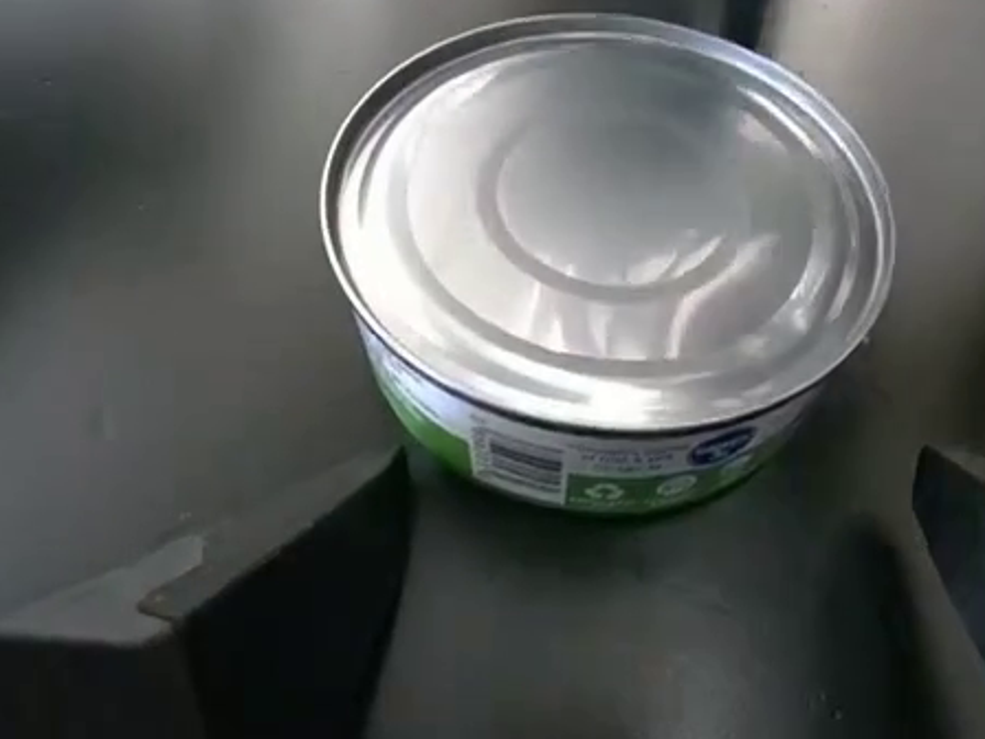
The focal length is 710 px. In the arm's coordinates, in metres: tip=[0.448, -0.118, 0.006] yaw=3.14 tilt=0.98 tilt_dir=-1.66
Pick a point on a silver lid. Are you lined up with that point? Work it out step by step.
Silver lid: at (607, 221)
Spot straight below the gripper: (667, 474)
Offset right in the picture ≈ -0.013 m
Offset up in the picture ≈ 0.025 m
Picture right, in the arm's axes = (cos(yaw), sin(yaw)) = (cos(3.14), sin(3.14)) = (-1.000, 0.002)
Picture up, in the arm's axes = (-sin(yaw), cos(yaw)) = (-0.002, -1.000)
Move = offset right × picture right + offset up × picture up = -0.013 × (-1.000, 0.002) + 0.025 × (-0.002, -1.000) = (0.013, -0.025) m
Goal = tip + move = (0.448, -0.118) + (0.013, -0.025) = (0.461, -0.143) m
Length of the move = √(0.013² + (-0.025)²) = 0.028 m
Lined up (within 0.02 m)? 0.028 ≥ 0.02, so no
